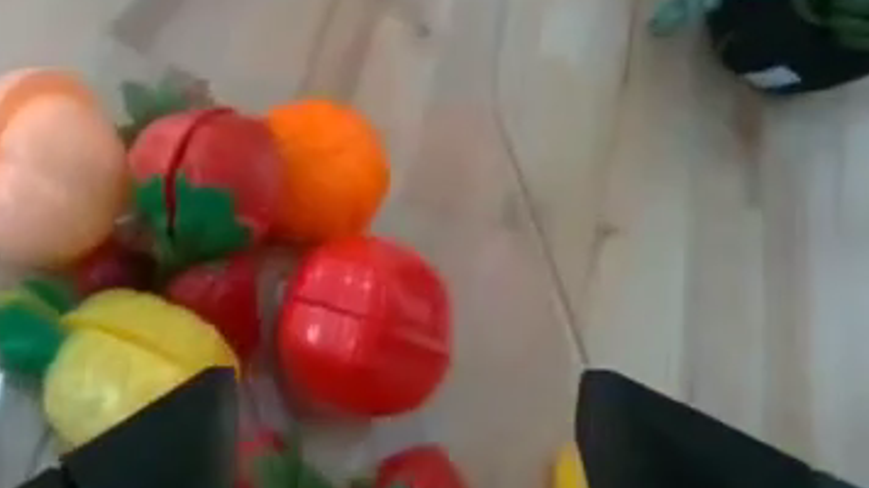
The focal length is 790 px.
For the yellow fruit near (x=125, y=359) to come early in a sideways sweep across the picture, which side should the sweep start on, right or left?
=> left
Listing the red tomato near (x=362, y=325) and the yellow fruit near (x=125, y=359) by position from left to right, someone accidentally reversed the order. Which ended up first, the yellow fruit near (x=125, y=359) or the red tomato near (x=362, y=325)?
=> the red tomato
